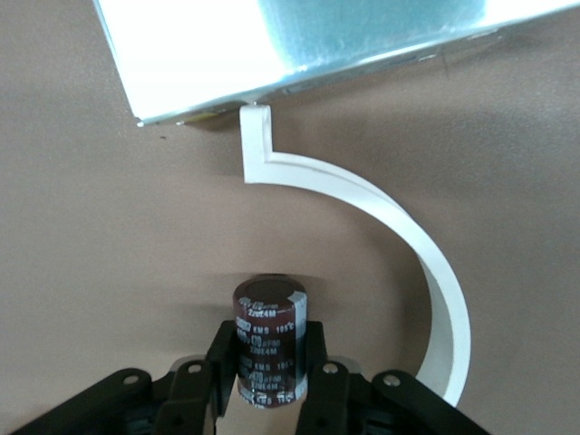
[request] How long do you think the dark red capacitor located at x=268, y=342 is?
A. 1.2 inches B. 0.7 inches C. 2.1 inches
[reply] C.
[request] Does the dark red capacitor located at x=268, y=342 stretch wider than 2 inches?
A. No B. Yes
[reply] A.
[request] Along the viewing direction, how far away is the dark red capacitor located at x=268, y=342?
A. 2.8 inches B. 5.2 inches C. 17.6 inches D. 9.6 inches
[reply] B.
